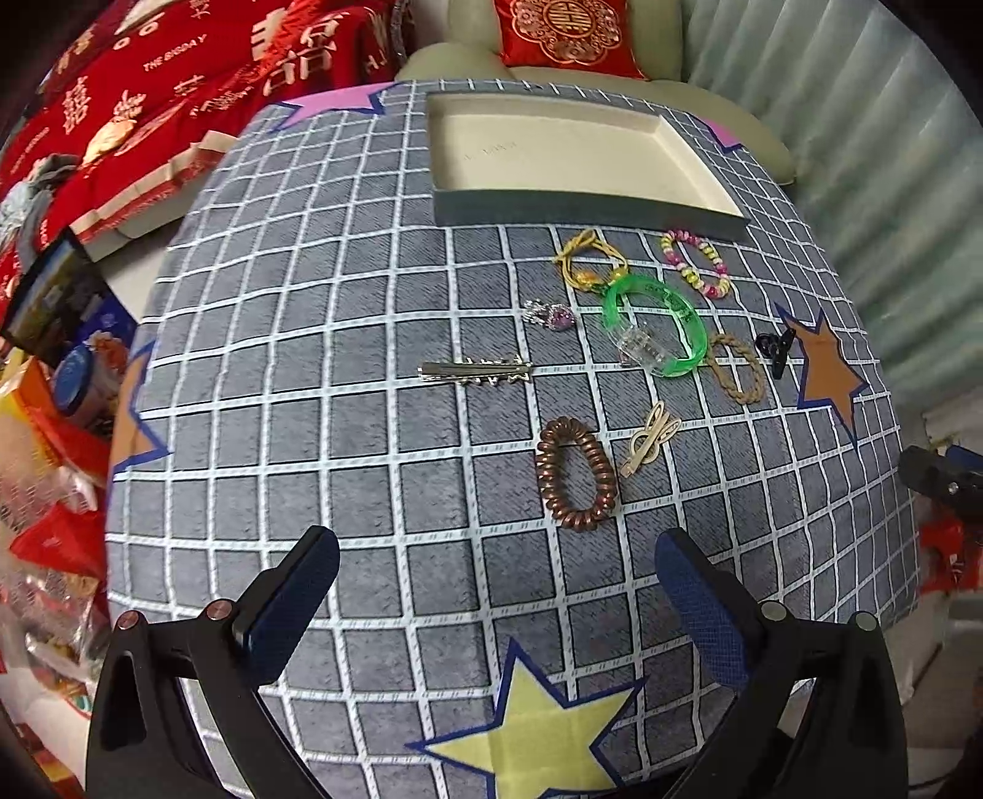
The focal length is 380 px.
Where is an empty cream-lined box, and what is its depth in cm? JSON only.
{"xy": [491, 153], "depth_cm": 28.7}
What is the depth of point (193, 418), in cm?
18.6
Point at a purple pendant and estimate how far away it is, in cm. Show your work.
Position in the image: (553, 316)
Edge pixels: (521, 311), (575, 320)
Span in the image = sqrt((575 - 521)^2 + (320 - 311)^2) = 55 px
True span ≈ 3.3 cm
Depth = focal length * true span / span in the image = 380 * 3.3 / 55 = 22.8 cm
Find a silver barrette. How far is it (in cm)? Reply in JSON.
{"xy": [473, 370], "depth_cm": 21.3}
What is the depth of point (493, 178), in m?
0.273
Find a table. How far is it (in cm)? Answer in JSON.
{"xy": [308, 429], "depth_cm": 19.4}
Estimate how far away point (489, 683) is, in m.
0.160
